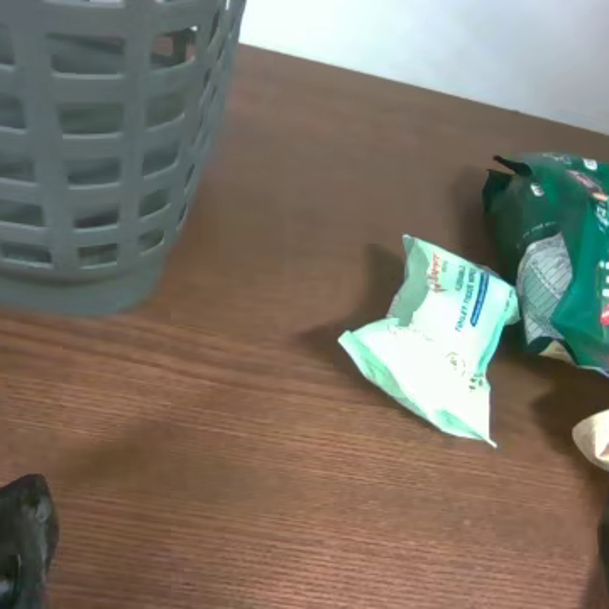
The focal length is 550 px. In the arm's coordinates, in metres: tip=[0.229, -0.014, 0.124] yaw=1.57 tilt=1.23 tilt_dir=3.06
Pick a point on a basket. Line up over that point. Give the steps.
Basket: at (7, 119)
Spot straight below the gripper: below the picture
Error right in the picture ≈ -0.110 m
Error up in the picture ≈ 0.136 m
Picture right, in the arm's axes = (cos(yaw), sin(yaw)) = (cos(1.57), sin(1.57)) = (0.001, 1.000)
Picture up, in the arm's axes = (-sin(yaw), cos(yaw)) = (-1.000, 0.001)
Move = error right · picture right + error up · picture up = -0.110 · (0.001, 1.000) + 0.136 · (-1.000, 0.001) = (-0.136, -0.110) m
New position = tip + move = (0.229, -0.014) + (-0.136, -0.110) = (0.093, -0.124) m
Distance to move = √((-0.136)² + (-0.110)²) = 0.175 m
Lined up before moving (within 0.02 m)? 0.175 ≥ 0.02, so no
